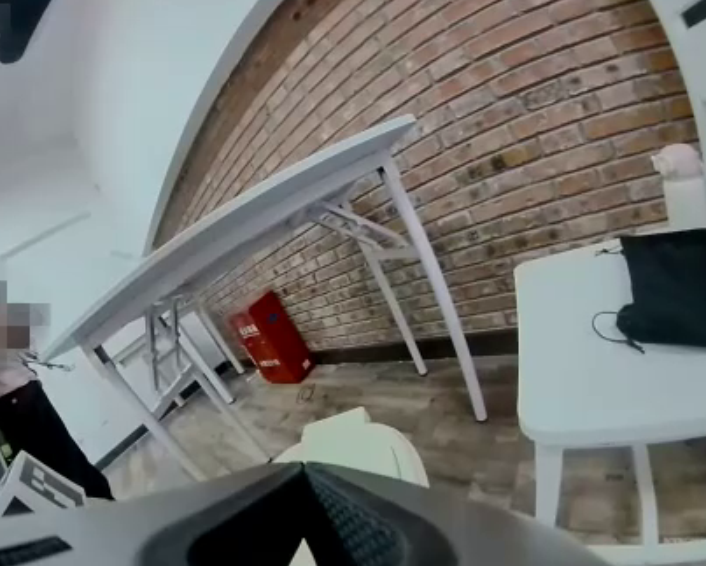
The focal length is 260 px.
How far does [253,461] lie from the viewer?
0.89 metres

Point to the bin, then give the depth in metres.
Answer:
(353, 452), 0.275 metres

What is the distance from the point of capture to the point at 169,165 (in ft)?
3.94

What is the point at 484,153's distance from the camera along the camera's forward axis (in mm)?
695

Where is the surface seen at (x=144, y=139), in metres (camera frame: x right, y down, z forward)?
(-1.148, -0.899, 1.194)

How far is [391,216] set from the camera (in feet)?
3.03

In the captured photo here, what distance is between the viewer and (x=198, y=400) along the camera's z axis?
1881 mm

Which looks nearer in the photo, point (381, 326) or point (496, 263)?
point (496, 263)

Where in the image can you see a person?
(2, 386)

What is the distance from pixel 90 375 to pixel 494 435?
9.291ft

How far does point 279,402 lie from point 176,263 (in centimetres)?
112.9

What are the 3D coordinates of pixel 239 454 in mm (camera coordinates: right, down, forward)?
(-514, 786, 971)

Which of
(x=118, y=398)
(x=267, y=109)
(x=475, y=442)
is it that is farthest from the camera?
(x=118, y=398)

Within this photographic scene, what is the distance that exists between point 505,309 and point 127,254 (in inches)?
115.22

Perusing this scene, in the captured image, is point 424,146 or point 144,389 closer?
point 424,146

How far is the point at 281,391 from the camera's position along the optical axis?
4.579ft

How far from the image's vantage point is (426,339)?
41.15 inches

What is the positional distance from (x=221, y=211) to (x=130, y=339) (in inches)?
93.76

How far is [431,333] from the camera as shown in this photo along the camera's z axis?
40.74 inches
